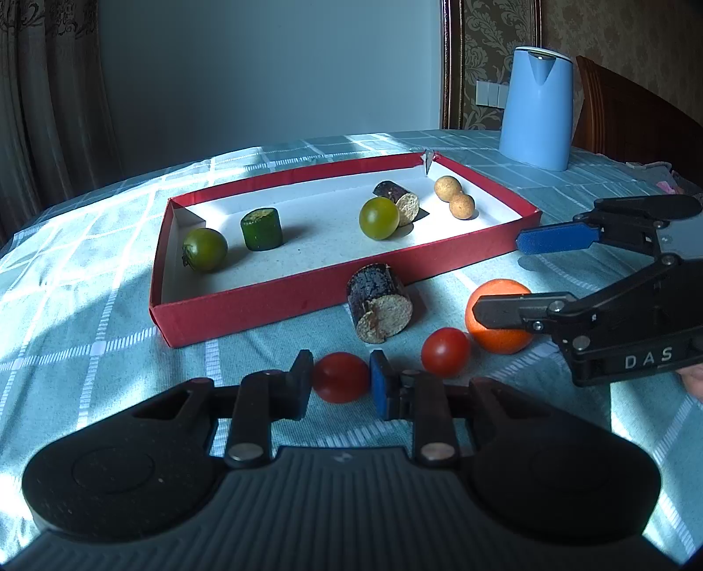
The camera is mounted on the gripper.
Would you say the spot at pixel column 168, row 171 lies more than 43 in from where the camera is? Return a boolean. False
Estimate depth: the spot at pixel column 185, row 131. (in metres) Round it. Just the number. 1.02
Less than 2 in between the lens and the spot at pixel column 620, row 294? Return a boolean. False
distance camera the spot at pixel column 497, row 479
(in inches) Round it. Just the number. 2
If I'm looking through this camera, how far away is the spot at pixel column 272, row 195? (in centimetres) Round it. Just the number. 34
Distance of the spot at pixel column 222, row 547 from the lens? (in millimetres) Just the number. 35
